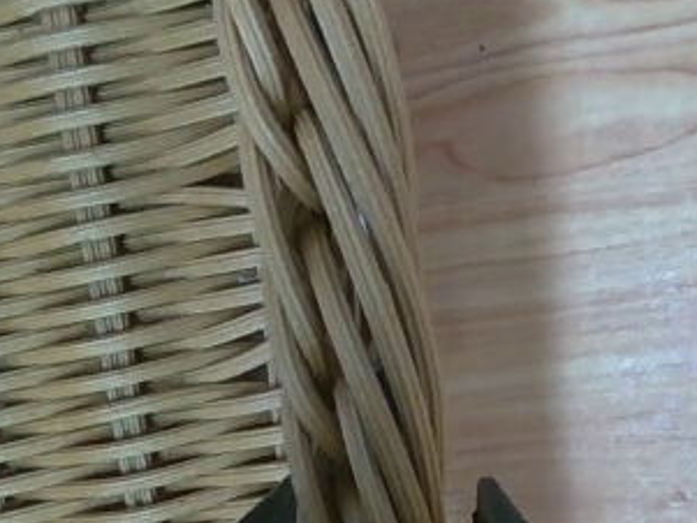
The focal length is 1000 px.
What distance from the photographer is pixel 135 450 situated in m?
0.165

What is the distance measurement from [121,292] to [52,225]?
0.050ft

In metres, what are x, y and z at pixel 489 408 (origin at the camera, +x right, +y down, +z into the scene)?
(0.024, 0.025, 0.164)

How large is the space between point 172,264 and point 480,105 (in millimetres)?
54

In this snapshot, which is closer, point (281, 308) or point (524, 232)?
point (281, 308)

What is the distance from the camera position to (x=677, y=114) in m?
0.152

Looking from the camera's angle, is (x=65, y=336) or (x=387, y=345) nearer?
(x=387, y=345)

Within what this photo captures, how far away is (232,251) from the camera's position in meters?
0.158

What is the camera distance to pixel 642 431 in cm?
16.0

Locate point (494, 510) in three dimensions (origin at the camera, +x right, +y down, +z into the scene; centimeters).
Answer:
(1.9, 3.1, 12.2)

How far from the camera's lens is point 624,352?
158 millimetres

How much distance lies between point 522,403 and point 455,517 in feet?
0.077

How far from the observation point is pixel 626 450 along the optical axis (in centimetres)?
16.1

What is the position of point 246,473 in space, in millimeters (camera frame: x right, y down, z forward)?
(-16, 35, 162)

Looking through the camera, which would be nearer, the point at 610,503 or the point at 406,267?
the point at 406,267

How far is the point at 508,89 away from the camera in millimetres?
155

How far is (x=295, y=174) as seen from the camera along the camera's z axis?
0.102m

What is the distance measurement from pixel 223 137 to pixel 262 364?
0.036 m

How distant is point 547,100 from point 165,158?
0.194ft

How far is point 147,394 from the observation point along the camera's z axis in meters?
0.164

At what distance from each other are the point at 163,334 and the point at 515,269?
57mm
